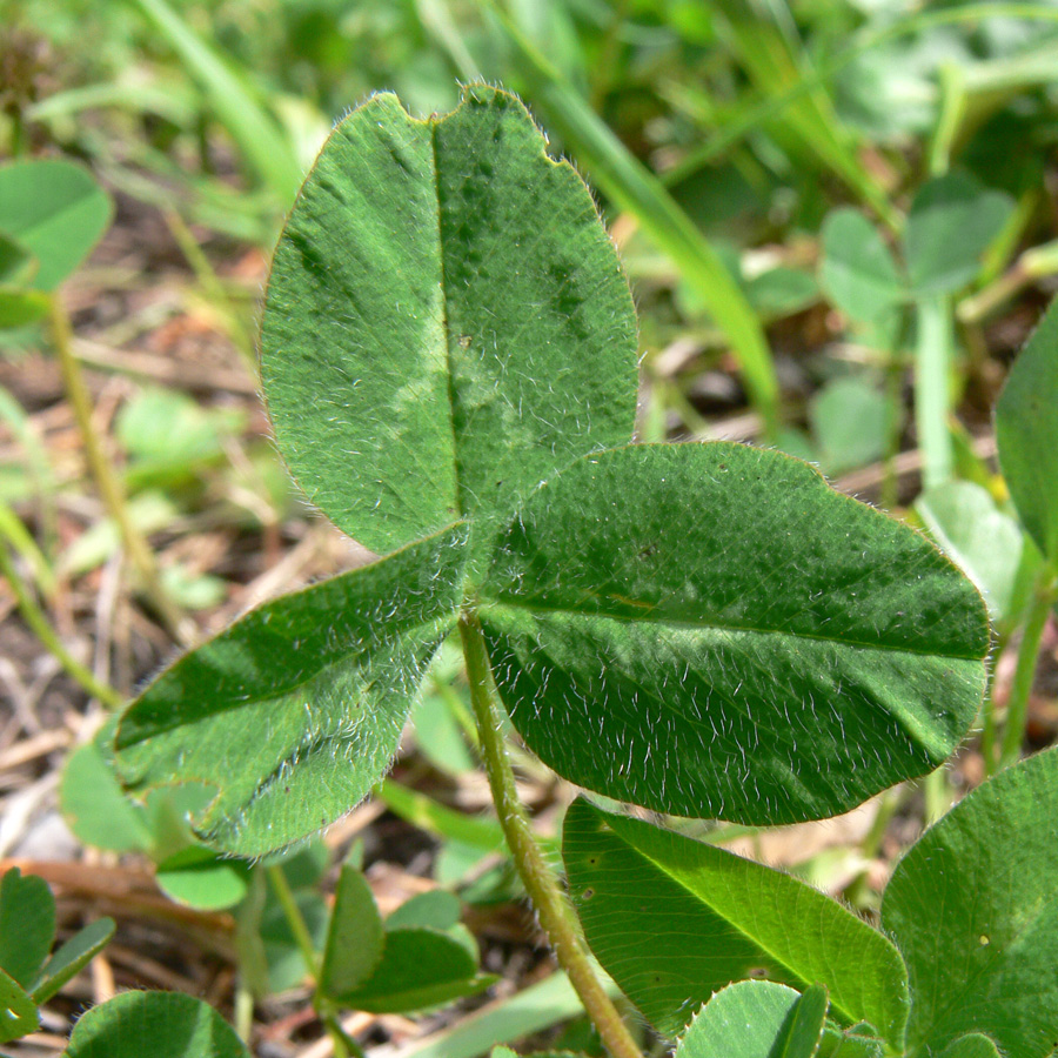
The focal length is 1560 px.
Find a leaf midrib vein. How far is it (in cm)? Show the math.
Location: (715, 628)
Edges: (486, 600), (979, 660)
Size in pixels = √((979 - 486)² + (660 - 600)²) = 497 px
Actual size ≈ 2.4 cm
Distance = focal length · actual size / size in pixels = 1560 · 2.4 / 497 = 7.5 cm
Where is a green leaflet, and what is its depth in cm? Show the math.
Location: (728, 637)
Edges: (484, 588), (982, 687)
Size in pixels = √((982 - 484)² + (687 - 588)²) = 508 px
Actual size ≈ 2.3 cm
Distance = focal length · actual size / size in pixels = 1560 · 2.3 / 508 = 7.1 cm
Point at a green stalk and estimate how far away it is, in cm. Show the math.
Location: (109, 480)
Edges: (53, 296), (185, 644)
Size in pixels = √((185 - 53)² + (644 - 296)²) = 372 px
Actual size ≈ 3.1 cm
Distance = focal length · actual size / size in pixels = 1560 · 3.1 / 372 = 13.0 cm
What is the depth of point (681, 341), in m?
0.166
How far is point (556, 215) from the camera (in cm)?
7.6
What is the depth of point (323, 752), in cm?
7.0
